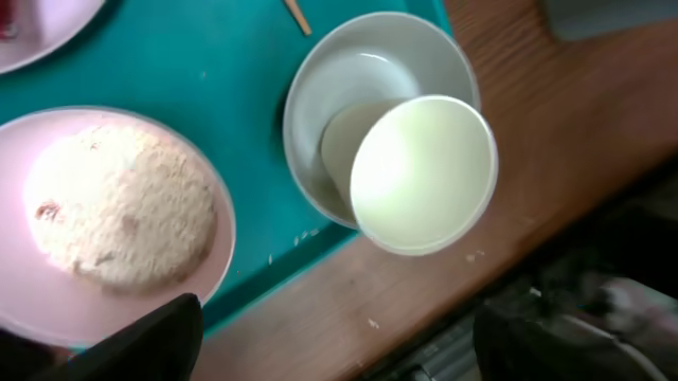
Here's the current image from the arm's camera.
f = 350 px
Which is the more distant of pixel (140,310) and the small white cup at (425,174)? That's pixel (140,310).
Depth to pixel (524,131), please. 0.284 m from the camera.
Which object lies further away from the lens, pixel (306,327) or the smaller white dish at (45,291)? Pixel (306,327) is further away.
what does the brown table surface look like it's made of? it looks like it's made of wood.
What's the z-distance of the spot at (317,95) from the camera? It's roughly 0.208 m from the lens.
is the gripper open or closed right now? it's open
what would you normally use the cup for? it's normally used for drinking from.
